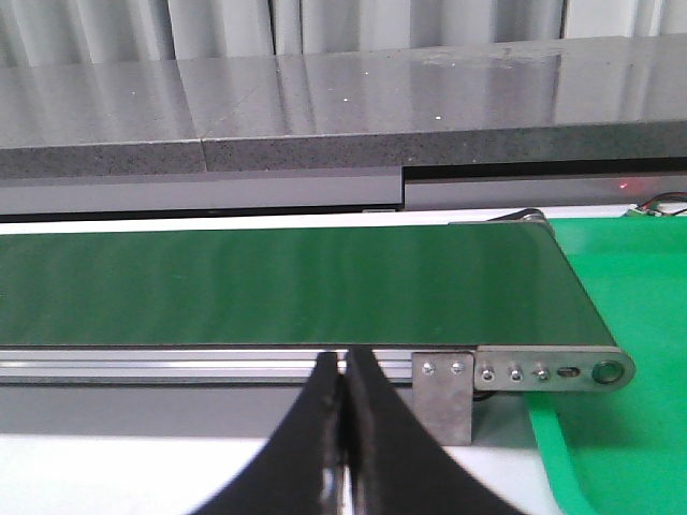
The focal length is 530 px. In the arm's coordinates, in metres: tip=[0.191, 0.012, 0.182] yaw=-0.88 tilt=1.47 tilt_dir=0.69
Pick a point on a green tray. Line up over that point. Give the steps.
Green tray: pixel (623, 429)
Where the gripper would land: below the picture
Offset right in the picture: about 0.155 m
Offset up in the picture: about 0.144 m
Picture right, in the arm's axes = (cos(yaw), sin(yaw)) = (cos(-0.88), sin(-0.88)) = (0.637, -0.771)
Picture up, in the arm's axes = (-sin(yaw), cos(yaw)) = (0.771, 0.637)
Move = offset right * picture right + offset up * picture up = 0.155 * (0.637, -0.771) + 0.144 * (0.771, 0.637) = (0.210, -0.028) m
Target = tip + move = (0.191, 0.012) + (0.210, -0.028) = (0.401, -0.016) m
Length of the move = sqrt(0.210^2 + (-0.028)^2) = 0.212 m
Already lined up (within 0.02 m)? 0.212 >= 0.02, so no
